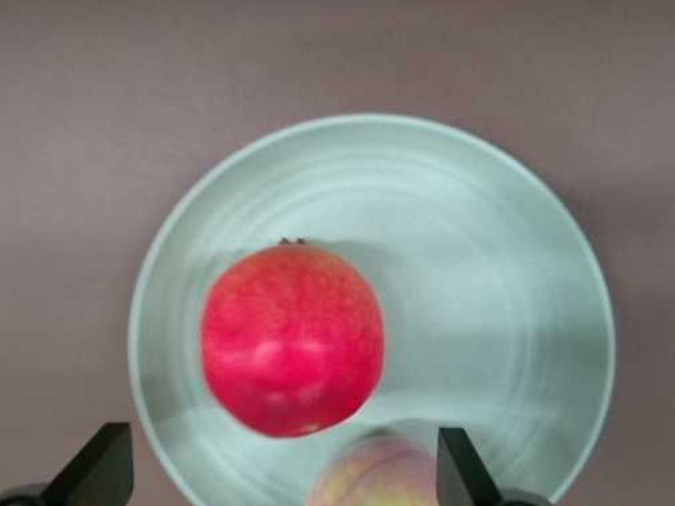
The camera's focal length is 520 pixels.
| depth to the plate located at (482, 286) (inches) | 10.4 |
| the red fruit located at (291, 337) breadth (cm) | 7.8 |
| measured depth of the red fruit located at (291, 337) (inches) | 7.9 |
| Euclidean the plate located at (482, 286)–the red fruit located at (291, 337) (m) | 0.113 |
